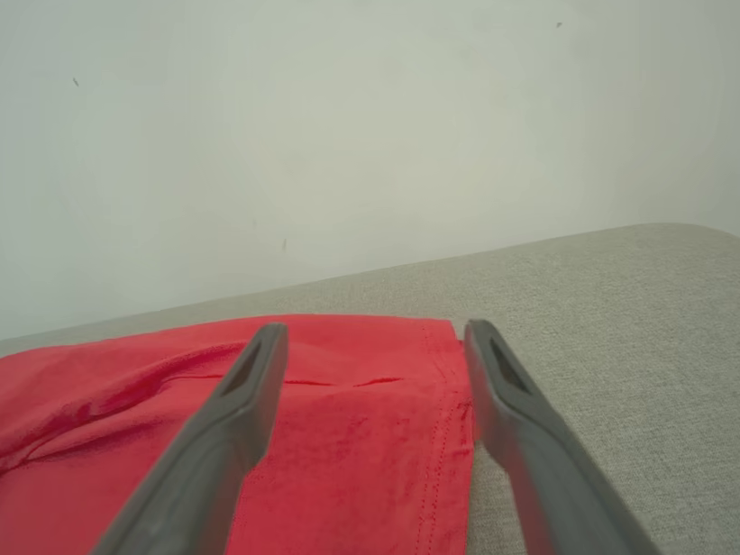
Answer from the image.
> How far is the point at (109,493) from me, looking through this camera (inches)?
7.9 in
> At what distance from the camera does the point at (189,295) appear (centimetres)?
67.5 cm
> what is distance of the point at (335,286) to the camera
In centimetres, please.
44.8 cm
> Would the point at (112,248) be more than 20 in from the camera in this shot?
yes
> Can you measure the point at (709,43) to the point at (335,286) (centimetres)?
53.6 cm
